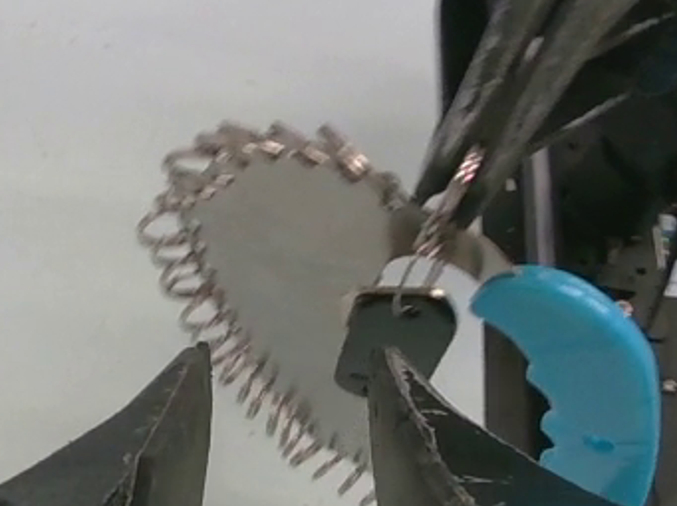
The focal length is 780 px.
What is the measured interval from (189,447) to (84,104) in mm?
476

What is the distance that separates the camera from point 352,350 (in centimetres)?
16.3

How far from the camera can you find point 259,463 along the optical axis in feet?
1.402

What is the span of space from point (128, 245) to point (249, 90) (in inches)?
6.30

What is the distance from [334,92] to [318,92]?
0.040ft

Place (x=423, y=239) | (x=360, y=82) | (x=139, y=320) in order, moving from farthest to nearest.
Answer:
(x=360, y=82)
(x=139, y=320)
(x=423, y=239)

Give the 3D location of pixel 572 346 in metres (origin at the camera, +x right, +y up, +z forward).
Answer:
(0.049, -0.020, 0.165)

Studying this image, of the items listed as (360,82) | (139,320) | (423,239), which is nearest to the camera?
(423,239)

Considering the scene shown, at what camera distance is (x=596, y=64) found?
0.616 ft

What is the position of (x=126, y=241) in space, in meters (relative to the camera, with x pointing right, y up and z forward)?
(-0.136, 0.008, 0.490)

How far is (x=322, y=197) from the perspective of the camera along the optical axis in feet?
0.519

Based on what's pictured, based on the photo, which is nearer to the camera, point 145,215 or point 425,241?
point 425,241

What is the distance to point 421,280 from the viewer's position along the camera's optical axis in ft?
0.498

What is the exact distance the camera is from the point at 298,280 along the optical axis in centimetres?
16.4

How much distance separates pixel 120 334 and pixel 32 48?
24.6 cm

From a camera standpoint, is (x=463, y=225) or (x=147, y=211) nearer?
(x=463, y=225)

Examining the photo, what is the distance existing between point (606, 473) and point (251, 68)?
46.7cm

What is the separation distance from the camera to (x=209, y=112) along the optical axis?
558 millimetres

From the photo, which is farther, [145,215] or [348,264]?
[145,215]

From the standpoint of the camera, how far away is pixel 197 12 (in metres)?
0.611

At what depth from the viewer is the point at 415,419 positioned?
10.7 centimetres

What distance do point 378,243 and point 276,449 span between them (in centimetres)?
30.4

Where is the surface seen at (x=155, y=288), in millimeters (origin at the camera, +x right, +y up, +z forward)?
(-114, -22, 476)
